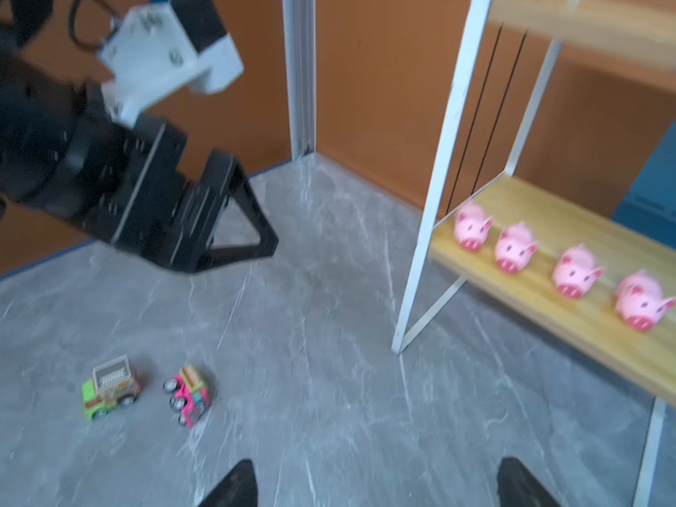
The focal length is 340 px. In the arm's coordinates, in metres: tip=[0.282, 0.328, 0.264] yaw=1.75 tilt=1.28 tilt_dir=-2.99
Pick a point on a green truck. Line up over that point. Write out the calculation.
Green truck: at (111, 390)
Spot straight below the gripper: below the picture
Gap right in the picture ≈ -0.231 m
Gap up in the picture ≈ 0.136 m
Picture right, in the arm's axes = (cos(yaw), sin(yaw)) = (cos(1.75), sin(1.75)) = (-0.178, 0.984)
Picture up, in the arm's axes = (-sin(yaw), cos(yaw)) = (-0.984, -0.178)
Move = gap right × picture right + gap up × picture up = -0.231 × (-0.178, 0.984) + 0.136 × (-0.984, -0.178) = (-0.093, -0.252) m
Goal = tip + move = (0.282, 0.328) + (-0.093, -0.252) = (0.189, 0.076) m
Distance to move = √((-0.093)² + (-0.252)²) = 0.269 m
Lined up to begin with (within 0.02 m)? 0.269 ≥ 0.02, so no
